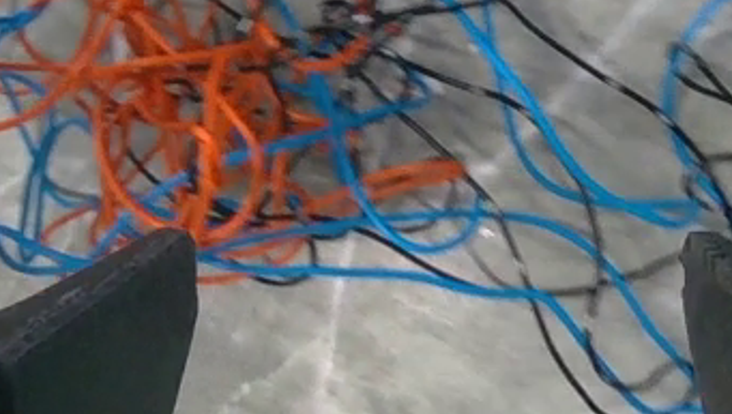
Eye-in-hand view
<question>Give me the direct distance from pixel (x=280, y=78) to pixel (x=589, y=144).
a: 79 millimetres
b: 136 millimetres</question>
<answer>a</answer>
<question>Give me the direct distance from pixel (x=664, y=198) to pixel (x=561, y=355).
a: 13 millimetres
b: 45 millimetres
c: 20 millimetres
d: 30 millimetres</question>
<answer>b</answer>
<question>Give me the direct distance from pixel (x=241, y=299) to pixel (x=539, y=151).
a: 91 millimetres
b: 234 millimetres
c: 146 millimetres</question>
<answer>a</answer>
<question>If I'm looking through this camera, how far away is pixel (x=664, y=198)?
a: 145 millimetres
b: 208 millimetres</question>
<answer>b</answer>
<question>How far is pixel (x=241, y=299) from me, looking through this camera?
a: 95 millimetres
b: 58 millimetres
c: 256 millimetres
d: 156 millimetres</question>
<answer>c</answer>
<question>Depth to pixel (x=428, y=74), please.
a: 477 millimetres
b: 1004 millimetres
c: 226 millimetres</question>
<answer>c</answer>
